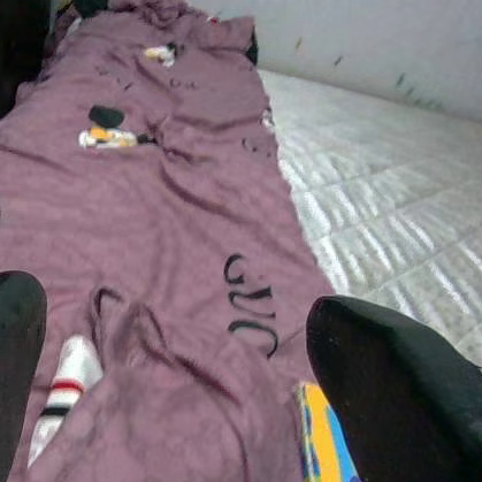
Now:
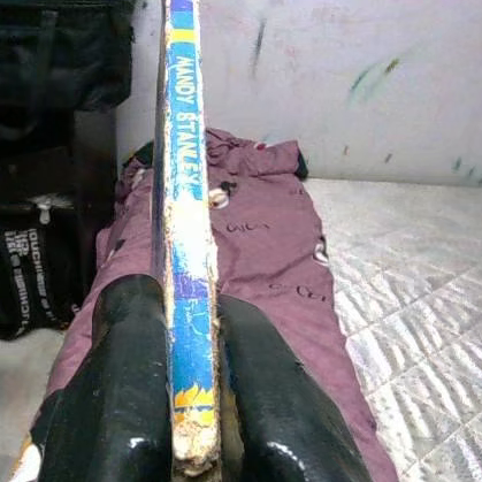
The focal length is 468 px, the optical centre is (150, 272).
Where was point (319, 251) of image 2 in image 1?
[266, 118]
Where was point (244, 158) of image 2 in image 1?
[195, 27]
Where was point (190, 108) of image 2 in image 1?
out of view
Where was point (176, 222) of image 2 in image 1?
moved
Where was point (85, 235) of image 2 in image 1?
[3, 86]
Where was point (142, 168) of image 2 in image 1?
[79, 17]
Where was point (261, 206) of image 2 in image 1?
[209, 72]
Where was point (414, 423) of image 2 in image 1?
[351, 270]
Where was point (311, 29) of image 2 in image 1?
out of view
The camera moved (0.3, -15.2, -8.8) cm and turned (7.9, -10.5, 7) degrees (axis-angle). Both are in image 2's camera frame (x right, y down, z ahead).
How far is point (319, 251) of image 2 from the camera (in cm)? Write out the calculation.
Same point in image 1: (266, 118)
Lens distortion: small
Corrected for the turn = (266, 118) rotated by (-7.9, 10.5, -7) degrees = (339, 161)
Parallax in y = 161 - 251 = -90 px
Pixels from centre = 161 - 272 = -111 px
Depth = (focal length * move down - pixels from centre * move ahead) / parallax = (468 * (-15.2) - (-111) * (-8.8)) / (-90) = (-7113.6 - 976.8) / (-90) = -8090.4 / (-90) = 89.9 cm
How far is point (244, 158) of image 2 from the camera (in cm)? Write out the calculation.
Same point in image 1: (195, 27)
Lens distortion: small
Corrected for the turn = (195, 27) rotated by (-7.9, 10.5, -7) degrees = (253, 90)
Parallax in y = 90 - 158 = -68 px
Pixels from centre = 90 - 272 = -182 px
Depth = (focal length * move down - pixels from centre * move ahead) / parallax = (468 * (-15.2) - (-182) * (-8.8)) / (-68) = (-7113.6 - 1601.6) / (-68) = -8715.2 / (-68) = 128.2 cm
